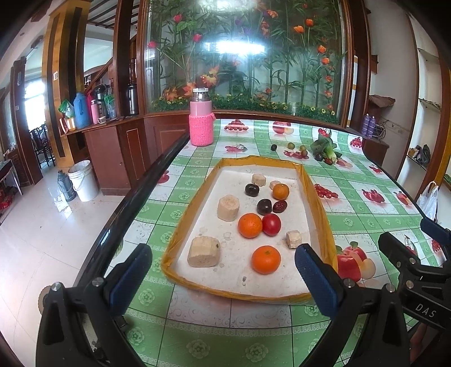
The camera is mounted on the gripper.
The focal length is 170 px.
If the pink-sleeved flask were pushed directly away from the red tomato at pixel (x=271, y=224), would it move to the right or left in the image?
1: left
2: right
1
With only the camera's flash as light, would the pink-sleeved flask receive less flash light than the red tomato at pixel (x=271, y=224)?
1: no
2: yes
2
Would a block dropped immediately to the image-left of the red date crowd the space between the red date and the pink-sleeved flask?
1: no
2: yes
2
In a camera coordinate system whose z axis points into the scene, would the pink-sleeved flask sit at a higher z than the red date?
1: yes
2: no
1
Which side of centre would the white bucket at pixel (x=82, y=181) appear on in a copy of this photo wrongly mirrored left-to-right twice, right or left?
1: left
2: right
1
